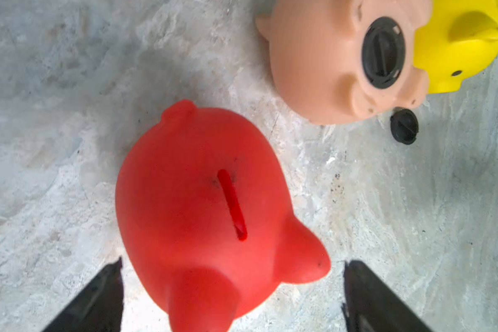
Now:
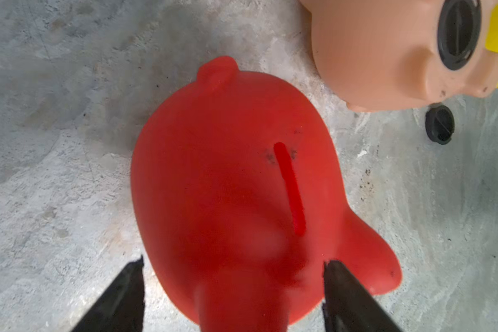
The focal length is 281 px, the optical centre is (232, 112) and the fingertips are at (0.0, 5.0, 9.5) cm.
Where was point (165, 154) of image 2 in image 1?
[138, 184]
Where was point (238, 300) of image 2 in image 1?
[193, 291]
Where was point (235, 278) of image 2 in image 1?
[192, 276]
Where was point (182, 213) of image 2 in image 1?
[152, 229]
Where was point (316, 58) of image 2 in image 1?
[276, 82]
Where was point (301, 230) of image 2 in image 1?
[243, 237]
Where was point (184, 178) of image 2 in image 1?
[152, 202]
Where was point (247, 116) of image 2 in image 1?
[200, 149]
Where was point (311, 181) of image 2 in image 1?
[251, 197]
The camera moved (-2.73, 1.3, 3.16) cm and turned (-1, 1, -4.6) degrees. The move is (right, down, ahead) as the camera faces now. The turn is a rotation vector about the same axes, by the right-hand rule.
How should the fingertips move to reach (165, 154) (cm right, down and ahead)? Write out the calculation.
Same point in image 1: (138, 184)
Lens distortion: small
With the camera's turn undone = (138, 184) rotated by (1, -1, 4.6) degrees = (128, 171)
Parallax in x = 128 - 165 = -37 px
Pixels from centre = 128 - 232 = -104 px
Depth = (focal length × move right - pixels from centre × move ahead) / parallax = (281 × (-2.73) - (-104) × 3.16) / (-37) = (-767.13 - (-328.64)) / (-37) = -438.49 / (-37) = 11.9 cm
Right of the camera = (x - centre x) × depth / focal length = (165 - 232) × 11.9 / 281 = -2.8 cm
Down from the camera = (y - centre y) × depth / focal length = (154 - 112) × 11.9 / 281 = 1.8 cm
Offset = (right, down, depth) - fingertips = (-2.8, 1.8, 11.9) - (0.0, 5.0, 9.5) = (-2.8, -3.2, 2.4) cm
Between the fingers? no
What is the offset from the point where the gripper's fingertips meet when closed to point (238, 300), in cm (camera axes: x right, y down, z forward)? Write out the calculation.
Same point in image 1: (193, 291)
Lens distortion: small
With the camera's turn undone = (193, 291) rotated by (1, -1, 4.6) degrees = (174, 281)
Parallax in x = 174 - 238 = -64 px
Pixels from centre = 174 - 232 = -58 px
Depth = (focal length × move right - pixels from centre × move ahead) / parallax = (281 × (-2.73) - (-58) × 3.16) / (-64) = (-767.13 - (-183.28)) / (-64) = -583.85 / (-64) = 9.1 cm
Right of the camera ≈ 0.2 cm
Down from the camera ≈ 5.7 cm
Offset = (right, down, depth) - fingertips = (0.2, 5.7, 9.1) - (0.0, 5.0, 9.5) = (0.2, 0.7, -0.4) cm
Between the fingers? yes
